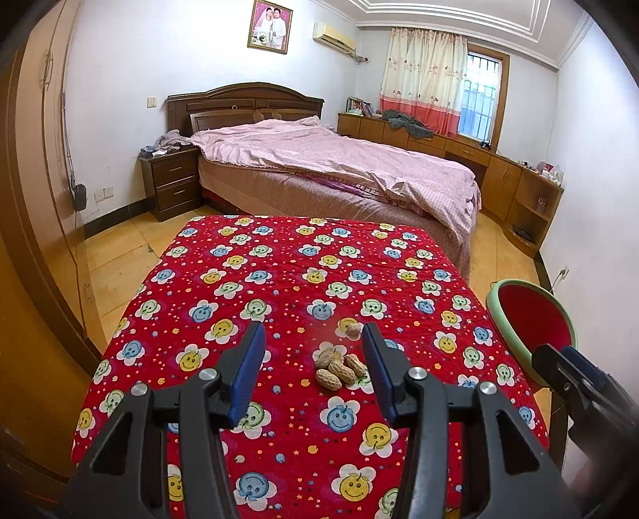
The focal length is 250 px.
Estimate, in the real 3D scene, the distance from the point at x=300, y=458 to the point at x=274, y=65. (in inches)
117 inches

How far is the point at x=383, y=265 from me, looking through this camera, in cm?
42 centimetres

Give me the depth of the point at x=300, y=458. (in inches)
6 inches

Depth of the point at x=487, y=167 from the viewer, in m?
2.31 metres

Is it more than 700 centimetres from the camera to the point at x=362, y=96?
no

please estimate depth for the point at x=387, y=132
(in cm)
292 centimetres

